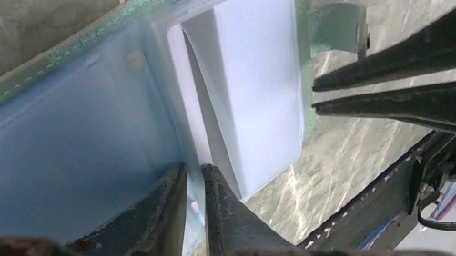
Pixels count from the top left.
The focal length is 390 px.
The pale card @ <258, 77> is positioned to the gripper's right.
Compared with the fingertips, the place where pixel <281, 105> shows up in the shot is higher.
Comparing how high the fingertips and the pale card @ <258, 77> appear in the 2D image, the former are lower.
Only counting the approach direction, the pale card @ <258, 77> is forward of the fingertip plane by 3 centimetres.
